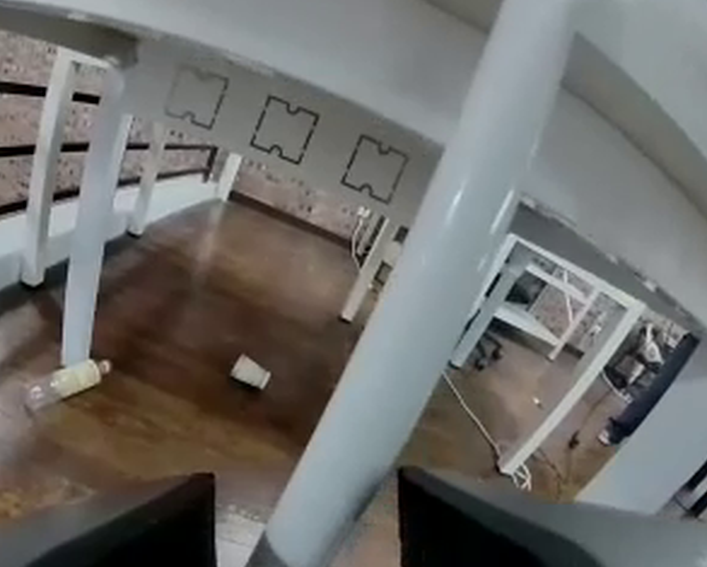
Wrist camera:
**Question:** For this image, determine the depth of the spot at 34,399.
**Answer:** about 0.607 m

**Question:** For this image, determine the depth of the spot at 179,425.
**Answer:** about 0.777 m

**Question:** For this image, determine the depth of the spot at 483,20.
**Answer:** about 0.114 m

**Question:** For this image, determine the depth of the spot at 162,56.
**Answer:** about 0.417 m

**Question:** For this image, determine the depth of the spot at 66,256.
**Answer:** about 1.141 m

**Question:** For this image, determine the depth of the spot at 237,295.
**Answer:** about 1.535 m

